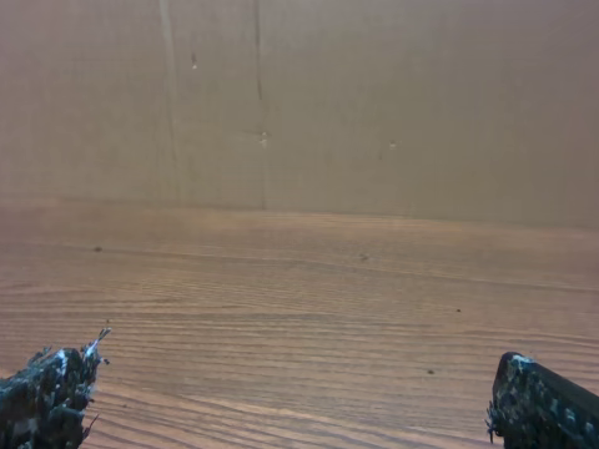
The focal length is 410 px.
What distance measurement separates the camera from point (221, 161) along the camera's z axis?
643mm

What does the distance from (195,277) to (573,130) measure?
52.1cm

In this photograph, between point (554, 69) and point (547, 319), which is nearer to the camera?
point (547, 319)

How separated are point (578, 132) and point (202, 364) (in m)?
0.543

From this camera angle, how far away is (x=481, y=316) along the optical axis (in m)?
0.400

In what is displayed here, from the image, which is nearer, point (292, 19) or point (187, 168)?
point (292, 19)

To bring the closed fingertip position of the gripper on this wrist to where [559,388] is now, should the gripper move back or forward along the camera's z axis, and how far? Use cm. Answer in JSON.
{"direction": "back", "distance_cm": 2.1}

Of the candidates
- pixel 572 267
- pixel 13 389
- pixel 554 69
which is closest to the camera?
pixel 13 389

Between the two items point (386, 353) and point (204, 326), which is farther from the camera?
point (204, 326)

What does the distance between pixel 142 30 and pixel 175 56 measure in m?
0.059

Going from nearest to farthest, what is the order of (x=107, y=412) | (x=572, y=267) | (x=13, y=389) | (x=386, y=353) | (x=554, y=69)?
(x=13, y=389)
(x=107, y=412)
(x=386, y=353)
(x=572, y=267)
(x=554, y=69)

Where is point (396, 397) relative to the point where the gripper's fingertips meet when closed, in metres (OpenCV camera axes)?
(0.076, 0.100, 0.220)

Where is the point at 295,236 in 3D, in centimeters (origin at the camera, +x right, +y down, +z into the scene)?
(-0.6, 1.7, 56.8)

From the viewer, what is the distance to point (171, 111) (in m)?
0.626

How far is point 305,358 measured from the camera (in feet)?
1.163

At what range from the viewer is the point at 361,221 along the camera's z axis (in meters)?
0.605

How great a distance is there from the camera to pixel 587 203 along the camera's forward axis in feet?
1.842

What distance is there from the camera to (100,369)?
0.348 meters

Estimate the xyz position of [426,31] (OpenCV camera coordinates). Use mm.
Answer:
(164, -249, 520)

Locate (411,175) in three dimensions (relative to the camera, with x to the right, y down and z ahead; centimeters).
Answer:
(16.4, -7.2, 59.4)

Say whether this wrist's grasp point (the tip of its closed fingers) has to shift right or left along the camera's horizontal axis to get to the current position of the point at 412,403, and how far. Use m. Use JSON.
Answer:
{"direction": "right", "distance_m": 0.087}

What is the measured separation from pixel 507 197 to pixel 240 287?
1.314 feet

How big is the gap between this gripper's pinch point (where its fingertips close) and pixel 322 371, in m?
0.264

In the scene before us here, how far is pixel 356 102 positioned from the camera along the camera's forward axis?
570mm

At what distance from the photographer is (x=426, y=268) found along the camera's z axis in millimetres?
481

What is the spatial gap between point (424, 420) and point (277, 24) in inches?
19.84

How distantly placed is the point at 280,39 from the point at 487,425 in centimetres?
50.8
